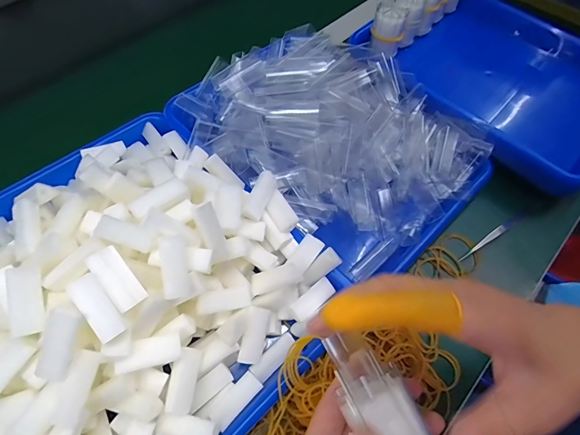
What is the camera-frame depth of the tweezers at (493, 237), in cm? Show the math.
Edge pixels: (458, 261), (521, 216)
Real size across the line of sight ≈ 8.7 cm
Size in the image = √((521 − 458)² + (261 − 216)²) = 77 px
Focal length ≈ 350 px
Depth = focal length × real size / size in the image = 350 × 8.7 / 77 = 39.5 cm
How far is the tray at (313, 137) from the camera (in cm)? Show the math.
Edge pixels: (217, 58), (421, 231)
Real size across the line of sight ≈ 30.1 cm
Size in the image = √((421 − 217)² + (231 − 58)²) = 267 px
Depth = focal length × real size / size in the image = 350 × 30.1 / 267 = 39.5 cm
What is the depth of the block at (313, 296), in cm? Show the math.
Edge pixels: (294, 318), (331, 284)
Real size across the line of sight ≈ 4.5 cm
Size in the image = √((331 − 294)² + (318 − 284)²) = 50 px
Depth = focal length × real size / size in the image = 350 × 4.5 / 50 = 31.5 cm
